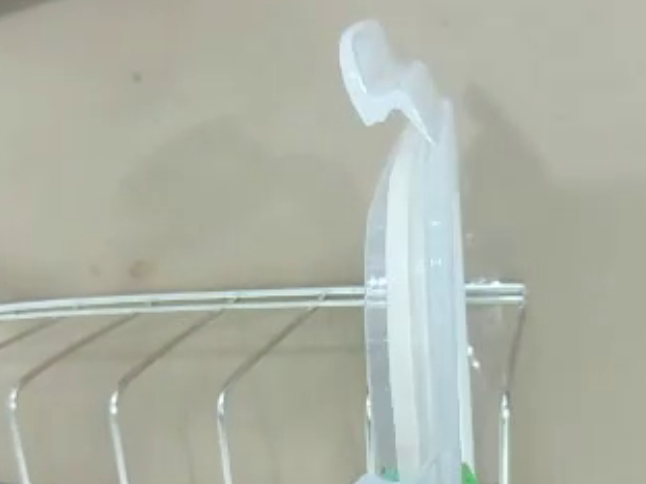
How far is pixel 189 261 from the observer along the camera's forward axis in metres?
0.30

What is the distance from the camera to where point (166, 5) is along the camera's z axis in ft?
0.95

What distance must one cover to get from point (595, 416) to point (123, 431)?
0.654 ft

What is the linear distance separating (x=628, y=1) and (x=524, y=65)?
0.04m

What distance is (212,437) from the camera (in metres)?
0.31

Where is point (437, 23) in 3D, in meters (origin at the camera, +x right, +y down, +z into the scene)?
(0.039, -0.078, 0.260)

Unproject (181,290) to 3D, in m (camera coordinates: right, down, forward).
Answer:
(-0.058, 0.019, 0.302)

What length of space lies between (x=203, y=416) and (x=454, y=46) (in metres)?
0.18

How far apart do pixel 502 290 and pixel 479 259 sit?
0.01 metres

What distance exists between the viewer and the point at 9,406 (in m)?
0.33

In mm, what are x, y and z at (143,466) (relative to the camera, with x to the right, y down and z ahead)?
(-81, 97, 318)

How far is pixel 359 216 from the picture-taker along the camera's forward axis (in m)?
0.28

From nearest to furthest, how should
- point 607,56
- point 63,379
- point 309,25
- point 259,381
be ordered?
point 607,56 → point 309,25 → point 259,381 → point 63,379

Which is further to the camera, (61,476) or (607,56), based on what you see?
(61,476)

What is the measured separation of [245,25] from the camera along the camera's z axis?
0.28 metres

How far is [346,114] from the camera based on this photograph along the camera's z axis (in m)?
0.27

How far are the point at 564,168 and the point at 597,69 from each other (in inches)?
1.46

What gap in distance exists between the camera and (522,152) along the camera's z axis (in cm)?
25.6

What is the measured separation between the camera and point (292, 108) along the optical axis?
280 mm

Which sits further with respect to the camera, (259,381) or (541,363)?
(259,381)

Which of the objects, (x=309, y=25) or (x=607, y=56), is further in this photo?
(x=309, y=25)

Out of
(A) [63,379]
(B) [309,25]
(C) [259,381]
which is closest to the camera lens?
(B) [309,25]

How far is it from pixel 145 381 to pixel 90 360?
0.03 m
